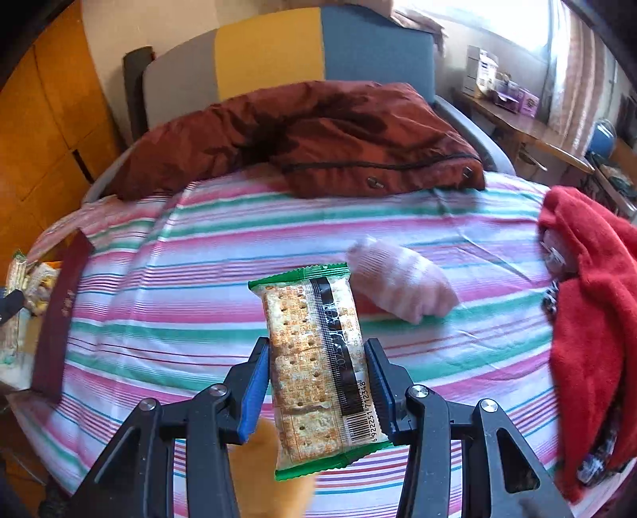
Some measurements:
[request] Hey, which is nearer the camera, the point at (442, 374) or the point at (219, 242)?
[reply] The point at (442, 374) sits closer.
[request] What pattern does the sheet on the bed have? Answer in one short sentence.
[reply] It has multicoloured stripes.
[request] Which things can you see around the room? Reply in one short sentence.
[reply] I can see a bed, a packet of crackers, a folded brown cover, a red garment, a small knitted item, an open box and a desk.
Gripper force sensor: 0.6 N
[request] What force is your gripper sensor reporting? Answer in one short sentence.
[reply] My gripper force sensor reads 0.6 N.
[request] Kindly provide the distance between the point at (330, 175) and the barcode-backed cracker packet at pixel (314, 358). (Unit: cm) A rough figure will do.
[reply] Roughly 24 cm in a straight line.
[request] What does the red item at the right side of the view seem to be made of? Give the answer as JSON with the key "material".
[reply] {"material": "fabric"}
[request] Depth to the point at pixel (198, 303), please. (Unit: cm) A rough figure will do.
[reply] 22 cm.
